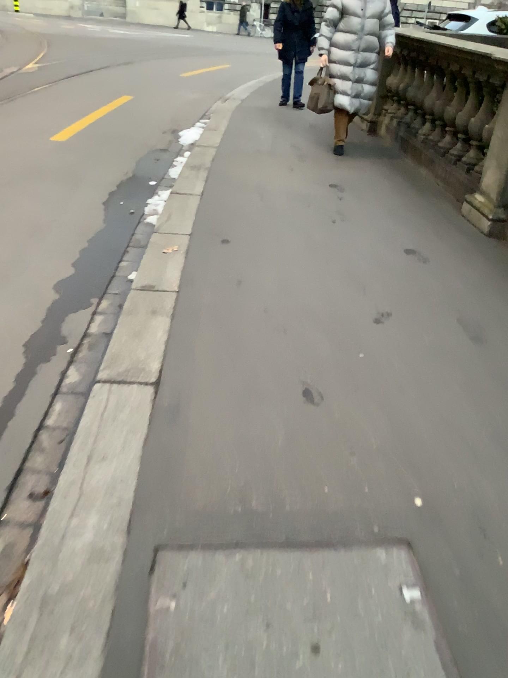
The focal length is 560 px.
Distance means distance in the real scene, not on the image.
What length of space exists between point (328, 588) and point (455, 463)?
2.22ft

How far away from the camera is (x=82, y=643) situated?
130cm

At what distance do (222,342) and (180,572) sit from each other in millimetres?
1142

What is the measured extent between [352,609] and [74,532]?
0.79 meters

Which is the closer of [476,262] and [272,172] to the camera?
[476,262]

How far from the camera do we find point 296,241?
3539 millimetres

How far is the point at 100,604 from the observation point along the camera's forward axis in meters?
1.39

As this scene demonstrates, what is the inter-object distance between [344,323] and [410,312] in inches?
15.2

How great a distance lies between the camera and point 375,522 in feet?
5.47

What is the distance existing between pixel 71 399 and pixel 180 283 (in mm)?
974

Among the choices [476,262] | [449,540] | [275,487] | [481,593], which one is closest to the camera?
[481,593]

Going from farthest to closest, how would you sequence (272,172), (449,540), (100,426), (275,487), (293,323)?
(272,172) > (293,323) > (100,426) > (275,487) > (449,540)

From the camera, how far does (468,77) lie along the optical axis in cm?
426

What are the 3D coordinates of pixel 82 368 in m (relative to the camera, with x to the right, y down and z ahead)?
(-0.73, 0.16, 2.39)

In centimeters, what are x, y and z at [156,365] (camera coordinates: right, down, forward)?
(-40, 14, 229)

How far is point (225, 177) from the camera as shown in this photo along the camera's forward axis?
4641 millimetres

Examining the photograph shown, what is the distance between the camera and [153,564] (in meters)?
1.50

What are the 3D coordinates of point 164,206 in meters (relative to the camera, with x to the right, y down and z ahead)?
(-0.64, -0.90, 4.03)

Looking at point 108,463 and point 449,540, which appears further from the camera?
point 108,463

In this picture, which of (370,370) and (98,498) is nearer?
(98,498)

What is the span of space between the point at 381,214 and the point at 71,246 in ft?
7.11

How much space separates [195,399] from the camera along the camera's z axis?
2.11 meters

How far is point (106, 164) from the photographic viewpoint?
4965 millimetres
